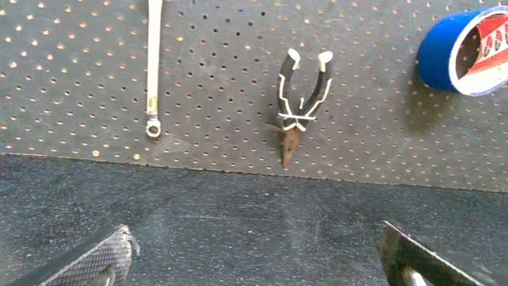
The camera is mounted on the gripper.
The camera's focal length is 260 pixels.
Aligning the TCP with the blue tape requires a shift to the right.
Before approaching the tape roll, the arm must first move 26.5 centimetres right and 2.1 centimetres up.
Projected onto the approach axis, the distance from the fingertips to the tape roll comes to 27.2 centimetres.
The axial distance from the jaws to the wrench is 24.0 centimetres.
